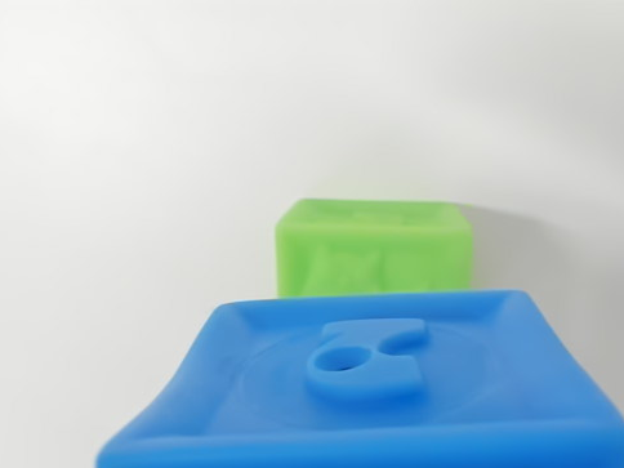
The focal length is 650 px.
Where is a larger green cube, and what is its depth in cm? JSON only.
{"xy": [337, 245], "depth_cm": 17.8}
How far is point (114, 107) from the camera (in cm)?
21.7
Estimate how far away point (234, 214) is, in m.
0.227
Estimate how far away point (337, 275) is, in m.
0.180
